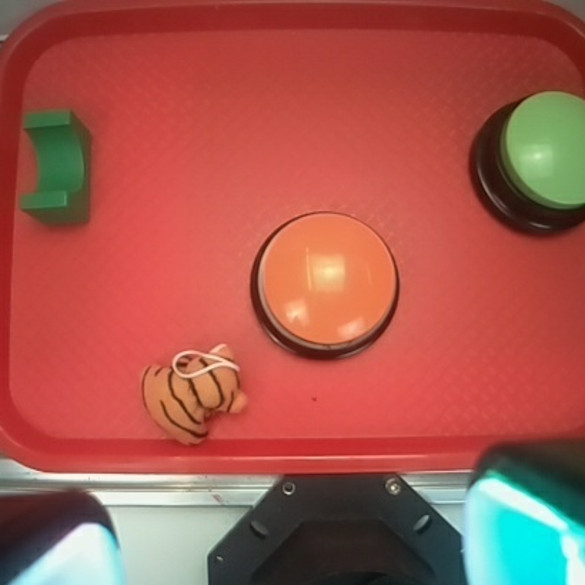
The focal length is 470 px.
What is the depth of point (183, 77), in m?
0.295
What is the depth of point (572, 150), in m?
0.263
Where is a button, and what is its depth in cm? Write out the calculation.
Pixel: (326, 281)
Edges: (326, 211), (326, 357)
Span in the image = 357 - 211 = 146 px
Real span: about 8.2 cm
Depth = focal length * real span / span in the image = 470 * 8.2 / 146 = 26.4 cm
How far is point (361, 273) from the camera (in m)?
0.259
